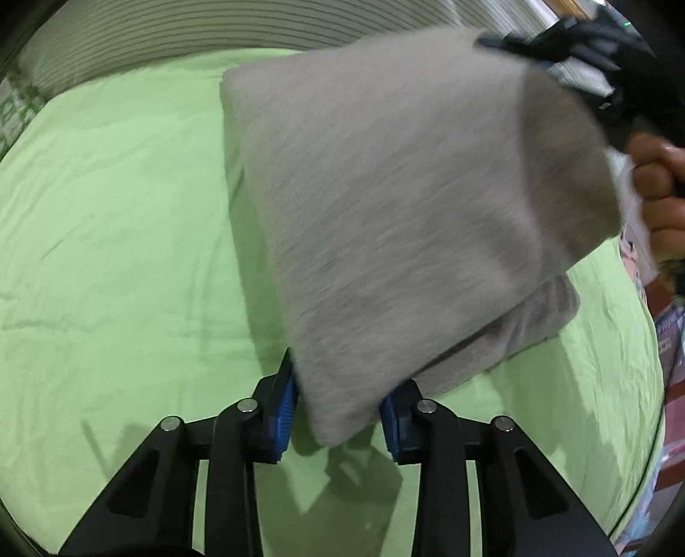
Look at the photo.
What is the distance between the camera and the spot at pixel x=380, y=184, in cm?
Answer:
Approx. 10.2 centimeters.
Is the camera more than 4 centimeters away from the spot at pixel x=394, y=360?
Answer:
Yep.
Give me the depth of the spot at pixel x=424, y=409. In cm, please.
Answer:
Approx. 7.5 centimeters.
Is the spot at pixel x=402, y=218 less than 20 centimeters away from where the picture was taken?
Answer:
Yep.
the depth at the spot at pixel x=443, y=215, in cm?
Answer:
Approx. 9.9 centimeters.
